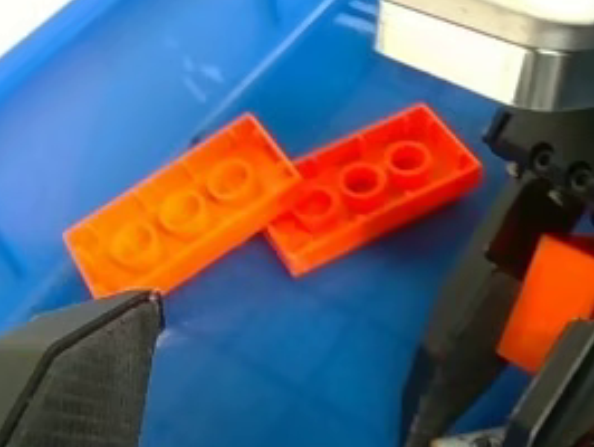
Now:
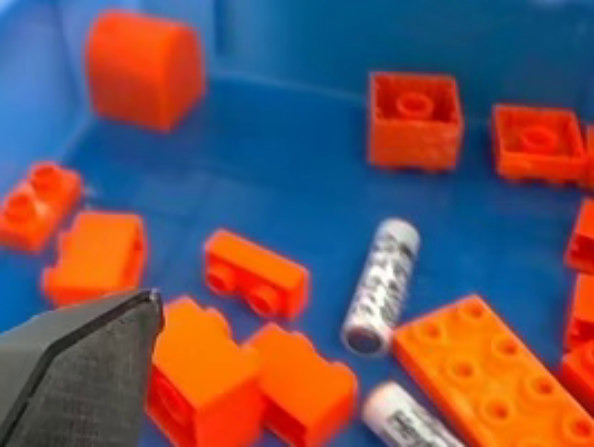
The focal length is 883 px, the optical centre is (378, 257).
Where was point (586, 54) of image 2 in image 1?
out of view
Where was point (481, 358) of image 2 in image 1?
out of view
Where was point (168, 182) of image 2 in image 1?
out of view
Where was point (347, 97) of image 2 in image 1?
out of view
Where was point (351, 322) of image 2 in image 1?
out of view
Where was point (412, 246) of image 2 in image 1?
out of view
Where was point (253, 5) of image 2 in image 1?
out of view
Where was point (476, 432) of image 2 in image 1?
out of view
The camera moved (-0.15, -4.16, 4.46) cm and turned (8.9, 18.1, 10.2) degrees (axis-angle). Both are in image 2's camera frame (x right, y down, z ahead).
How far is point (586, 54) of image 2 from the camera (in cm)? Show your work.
In image 1: out of view, so can't triangulate
Depth by eye ~ 31.2 cm
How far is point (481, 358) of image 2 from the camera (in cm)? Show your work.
In image 1: out of view, so can't triangulate
Depth by eye ~ 24.0 cm
